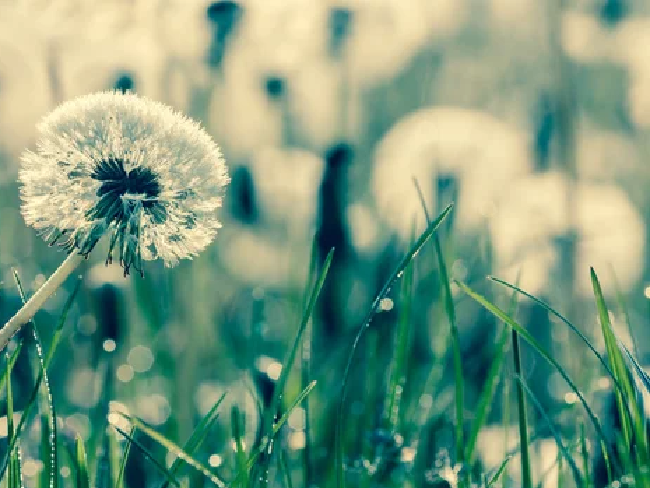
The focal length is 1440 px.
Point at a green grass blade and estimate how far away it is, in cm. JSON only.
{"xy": [450, 330], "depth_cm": 35.3}
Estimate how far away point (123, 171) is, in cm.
30.9
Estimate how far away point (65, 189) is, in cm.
30.9
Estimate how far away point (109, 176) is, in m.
0.308
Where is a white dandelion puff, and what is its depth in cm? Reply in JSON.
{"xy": [94, 202], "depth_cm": 30.8}
